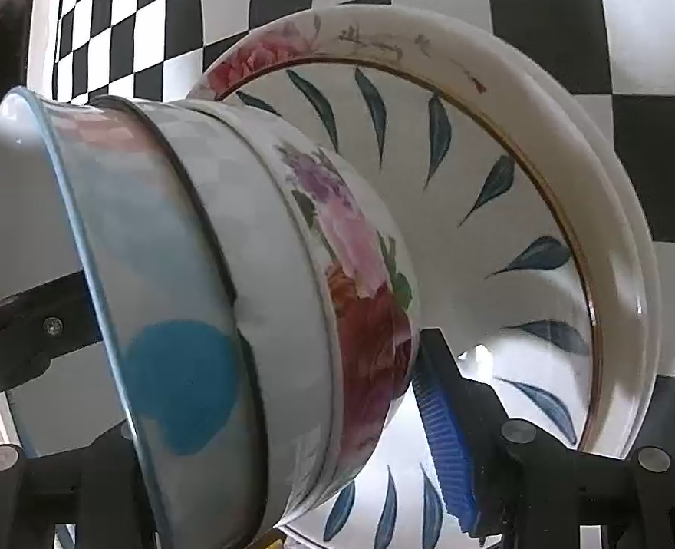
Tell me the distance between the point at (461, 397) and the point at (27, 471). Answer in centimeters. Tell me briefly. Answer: Roughly 9.1cm.
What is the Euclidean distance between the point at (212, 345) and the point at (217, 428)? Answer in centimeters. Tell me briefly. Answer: Somewhere around 1.5cm.
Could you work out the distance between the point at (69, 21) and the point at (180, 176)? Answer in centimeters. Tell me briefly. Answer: Roughly 31.1cm in a straight line.
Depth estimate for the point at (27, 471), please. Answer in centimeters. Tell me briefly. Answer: About 7.1cm.
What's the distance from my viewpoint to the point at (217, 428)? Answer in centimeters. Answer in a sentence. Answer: The depth is 7.5cm.
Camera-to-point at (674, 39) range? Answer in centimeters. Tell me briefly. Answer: Somewhere near 8.4cm.
